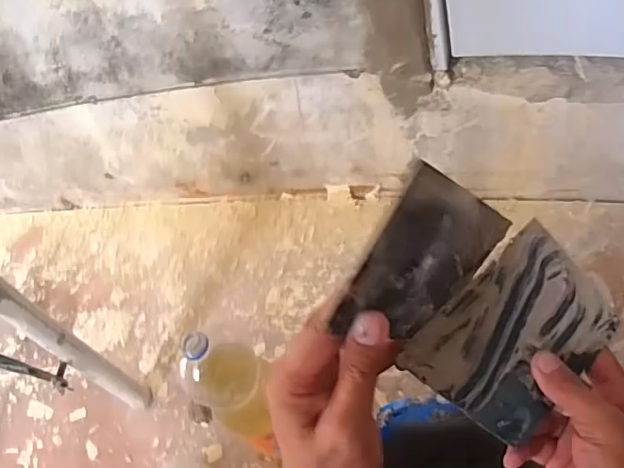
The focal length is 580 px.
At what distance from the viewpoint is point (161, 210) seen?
1222 millimetres

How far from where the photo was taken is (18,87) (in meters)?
1.00

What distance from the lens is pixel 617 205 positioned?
952mm

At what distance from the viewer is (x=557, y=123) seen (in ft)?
2.79

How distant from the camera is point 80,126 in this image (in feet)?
3.52

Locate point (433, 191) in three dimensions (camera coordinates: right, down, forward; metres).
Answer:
(0.059, -0.021, 0.282)

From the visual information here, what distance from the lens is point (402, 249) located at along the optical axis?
0.955 feet

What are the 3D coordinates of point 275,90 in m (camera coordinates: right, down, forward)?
(-0.063, -0.230, 0.917)

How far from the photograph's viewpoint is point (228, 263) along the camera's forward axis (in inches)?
42.28

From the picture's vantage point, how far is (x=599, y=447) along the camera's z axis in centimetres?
29.1

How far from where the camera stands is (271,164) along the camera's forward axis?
1.07 m

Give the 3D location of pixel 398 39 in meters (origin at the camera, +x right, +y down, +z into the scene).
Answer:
(0.116, -0.280, 0.793)
